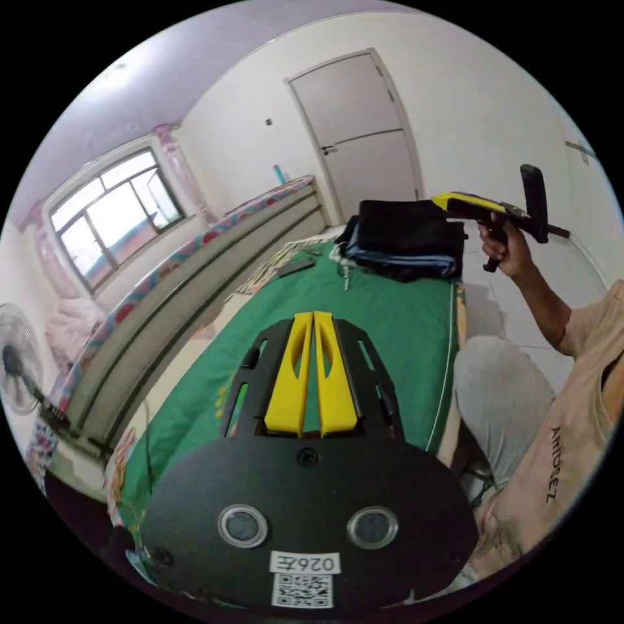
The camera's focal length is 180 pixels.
the spot at pixel (255,257) minus the spot at pixel (293,247) depth:
50.8 cm.
the folded black pants located at (402,224) distance from viewpoint:
63.6 cm.
depth at the spot at pixel (217,269):
141.1 cm.
estimated 3D distance, the folded black pants located at (402,224) to the spot at pixel (442,444):
74.1 cm.
depth reading for the spot at pixel (430,292):
54.7 cm.
the spot at pixel (283,301) camera depth:
79.1 cm.
camera depth of the spot at pixel (181,230):
273.3 cm.
depth of the spot at pixel (442,444):
26.8 cm.
